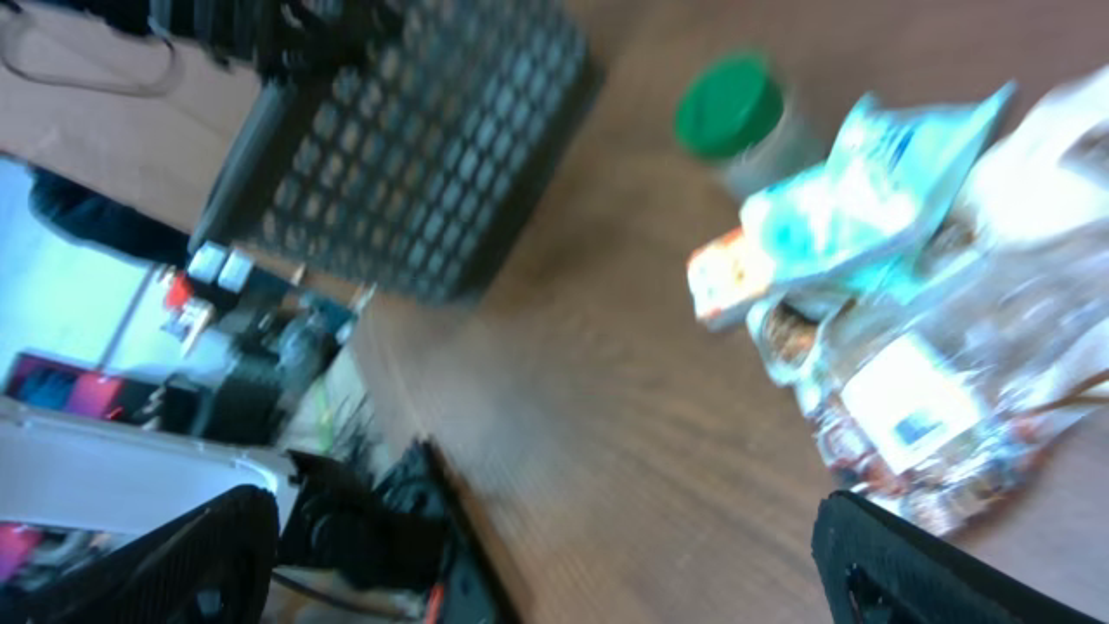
<question>In a top-to-bottom list of what's in the photo, would the green lid be placed ahead of the teal wipes packet located at (841,222)? Return JSON.</question>
<answer>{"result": "yes"}</answer>
<question>Which side of the green lid do I nudge, right or left, so it ends up closer to the middle of the image? Return JSON.</question>
<answer>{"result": "right"}</answer>
<question>If the goal is to get the green lid farther from the photo's vertical midline, should I tap its right or left side? Return JSON.</question>
<answer>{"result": "left"}</answer>
